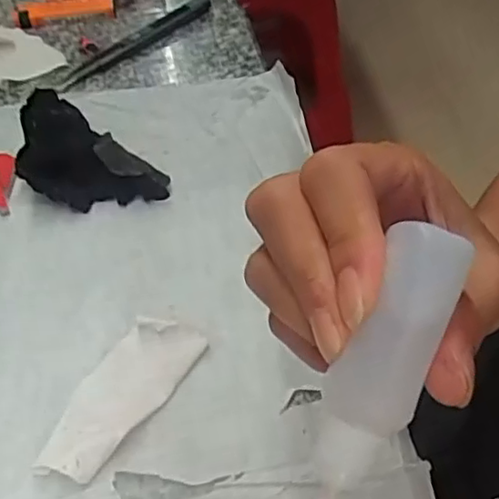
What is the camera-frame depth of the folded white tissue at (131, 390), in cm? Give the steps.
Opposite edges: (175, 321), (37, 474)
Physical size across the view ≈ 9.2 cm
Size in the image = √((175 − 37)² + (474 − 321)²) = 206 px
Focal length ≈ 640 px
Distance from the camera = focal length × physical size ÷ size in the image = 640 × 9.2 ÷ 206 = 28.6 cm
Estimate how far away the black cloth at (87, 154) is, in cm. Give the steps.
Opposite edges: (27, 97), (164, 200)
Physical size across the view ≈ 10.0 cm
Size in the image = √((164 − 27)² + (200 − 97)²) = 171 px
Distance from the camera = focal length × physical size ÷ size in the image = 640 × 10.0 ÷ 171 = 37.4 cm
